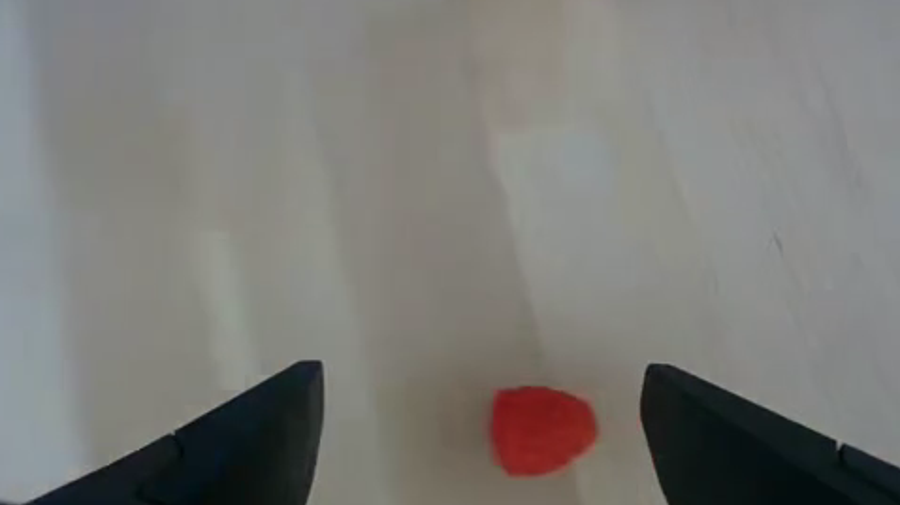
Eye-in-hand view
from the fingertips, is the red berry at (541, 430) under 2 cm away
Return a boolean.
false

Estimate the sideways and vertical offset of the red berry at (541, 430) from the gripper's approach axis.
1.7 cm to the right / 3.2 cm down

